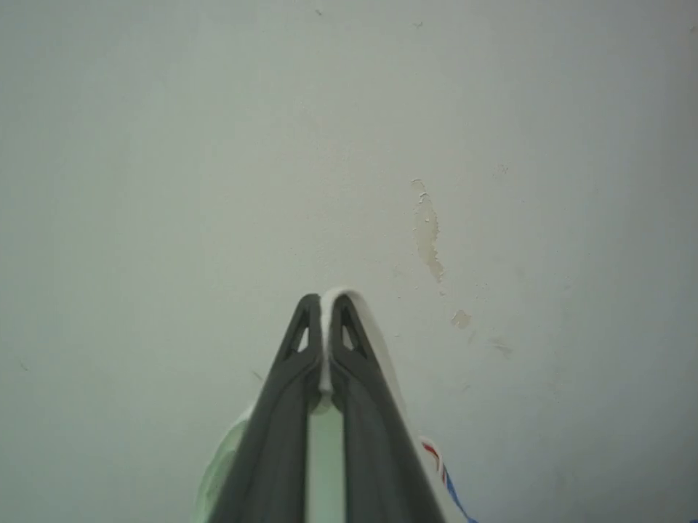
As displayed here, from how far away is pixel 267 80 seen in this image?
0.861 feet

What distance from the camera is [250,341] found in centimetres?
26.8

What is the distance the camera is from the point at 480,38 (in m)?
0.278

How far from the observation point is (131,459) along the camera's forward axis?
26.7 cm

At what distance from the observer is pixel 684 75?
0.297m

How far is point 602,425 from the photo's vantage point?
0.303 m

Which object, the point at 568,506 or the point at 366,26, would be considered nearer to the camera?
the point at 366,26

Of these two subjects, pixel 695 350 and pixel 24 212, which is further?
pixel 695 350

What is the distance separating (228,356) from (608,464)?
347mm

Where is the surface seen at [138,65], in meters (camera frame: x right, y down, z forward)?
(-0.152, -0.143, 0.254)

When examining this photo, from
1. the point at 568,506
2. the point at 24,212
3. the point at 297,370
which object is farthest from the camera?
the point at 568,506

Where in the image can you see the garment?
(376, 341)

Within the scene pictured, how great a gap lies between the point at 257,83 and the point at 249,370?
215 millimetres

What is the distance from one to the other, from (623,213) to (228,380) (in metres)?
0.346

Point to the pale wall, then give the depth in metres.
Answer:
(166, 181), 0.257 metres

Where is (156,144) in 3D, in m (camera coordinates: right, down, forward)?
(-0.140, -0.085, 0.256)

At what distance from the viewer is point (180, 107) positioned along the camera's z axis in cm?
25.7

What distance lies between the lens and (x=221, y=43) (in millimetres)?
259

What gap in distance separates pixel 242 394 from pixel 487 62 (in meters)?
0.320
